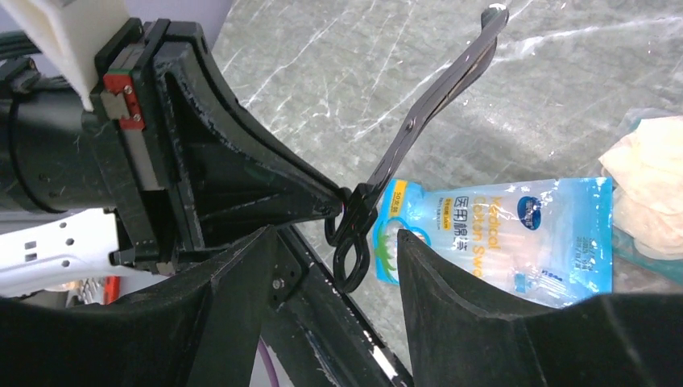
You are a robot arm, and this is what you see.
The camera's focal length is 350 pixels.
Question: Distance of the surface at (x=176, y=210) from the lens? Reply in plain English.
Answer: The estimated depth of the surface at (x=176, y=210) from the camera is 156 mm.

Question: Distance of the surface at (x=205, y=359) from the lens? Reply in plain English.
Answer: The estimated depth of the surface at (x=205, y=359) from the camera is 78 mm.

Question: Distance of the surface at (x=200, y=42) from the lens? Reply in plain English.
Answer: The estimated depth of the surface at (x=200, y=42) from the camera is 147 mm.

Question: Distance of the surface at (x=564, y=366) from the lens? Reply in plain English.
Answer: The estimated depth of the surface at (x=564, y=366) from the camera is 39 mm.

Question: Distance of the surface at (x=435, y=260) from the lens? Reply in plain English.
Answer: The estimated depth of the surface at (x=435, y=260) from the camera is 105 mm.

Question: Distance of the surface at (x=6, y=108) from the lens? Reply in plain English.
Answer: The estimated depth of the surface at (x=6, y=108) from the camera is 130 mm.

